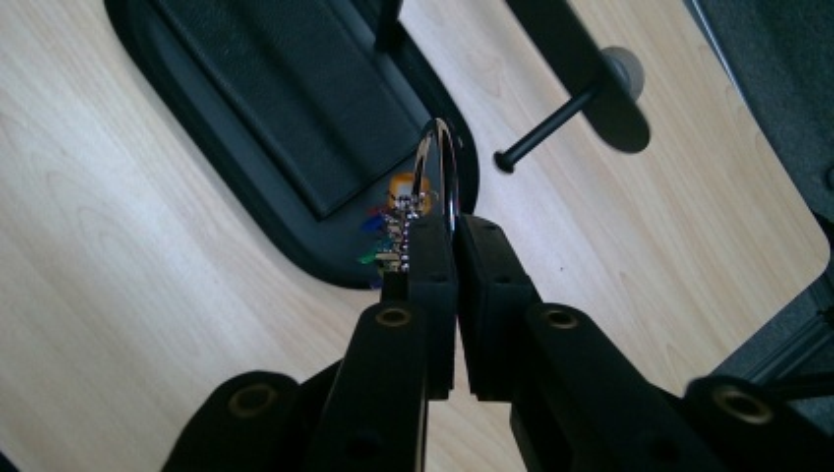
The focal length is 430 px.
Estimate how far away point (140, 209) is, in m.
0.290
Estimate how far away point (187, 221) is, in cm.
29.5
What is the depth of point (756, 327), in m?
0.369
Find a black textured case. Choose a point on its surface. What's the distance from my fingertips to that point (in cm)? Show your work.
Where the fingertips would meet: at (450, 260), depth ≈ 11.2 cm
Black textured case: at (301, 101), depth ≈ 30.1 cm
Ahead = object depth - fingertip depth = 30.1 - 11.2 = 18.9 cm
Right of the fingertips ≈ -9.0 cm
Down from the fingertips ≈ -10.2 cm
Distance = √(ahead² + right² + down²) = √(18.9² + (-9.0)² + (-10.2)²) = 23.3 cm
